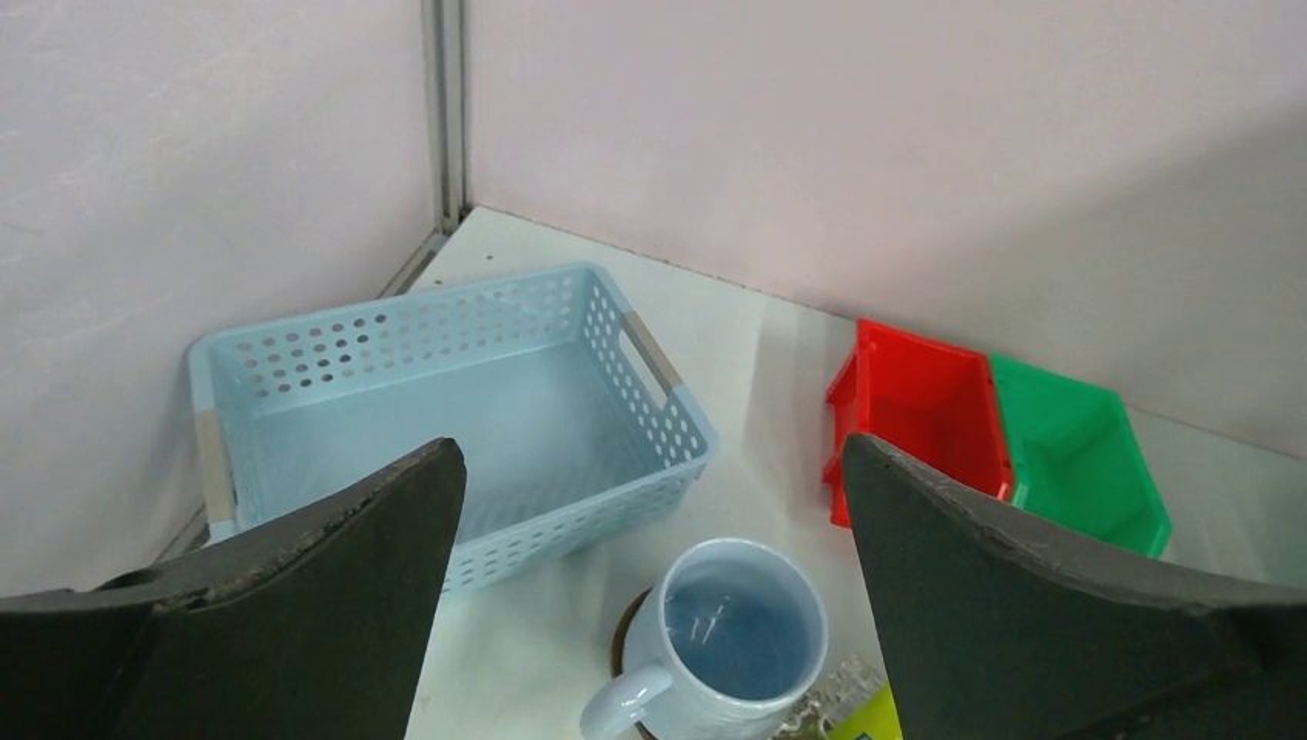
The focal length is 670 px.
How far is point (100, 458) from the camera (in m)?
0.383
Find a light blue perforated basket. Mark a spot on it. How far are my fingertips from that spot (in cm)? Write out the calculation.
Where the fingertips would meet: at (651, 456), depth ≈ 14.9 cm
Light blue perforated basket: at (497, 363), depth ≈ 57.6 cm
Ahead = object depth - fingertip depth = 57.6 - 14.9 = 42.7 cm
Right of the fingertips ≈ -13.8 cm
Down from the fingertips ≈ -2.6 cm
Distance = √(ahead² + right² + down²) = √(42.7² + (-13.8)² + (-2.6)²) = 44.9 cm
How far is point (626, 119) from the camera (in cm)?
62.7
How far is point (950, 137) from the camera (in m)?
0.570
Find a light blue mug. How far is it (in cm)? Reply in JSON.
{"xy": [728, 635], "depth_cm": 41.8}
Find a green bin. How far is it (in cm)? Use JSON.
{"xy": [1087, 486], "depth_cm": 57.3}
